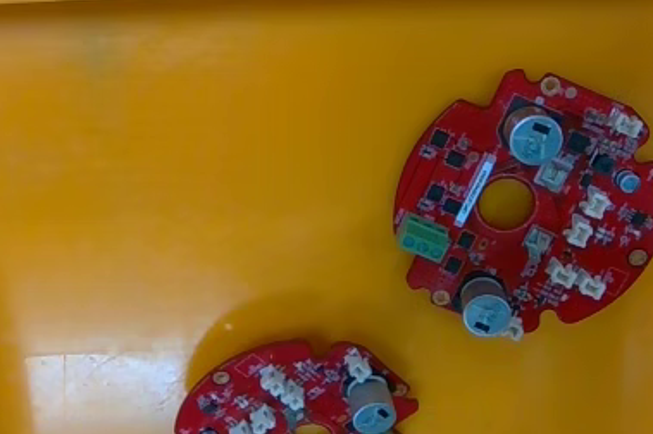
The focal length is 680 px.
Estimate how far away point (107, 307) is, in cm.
25.2
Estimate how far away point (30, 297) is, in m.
0.250
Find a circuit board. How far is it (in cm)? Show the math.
Pixel: (593, 221)
Edges: (412, 153), (650, 255)
Apparent span = sqrt((650 - 412)^2 + (255 - 153)^2) = 259 px
Actual span: about 9.0 cm
Distance from the camera = focal length * actual span / apparent span = 680 * 9.0 / 259 = 23.6 cm
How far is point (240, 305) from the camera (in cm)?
25.4
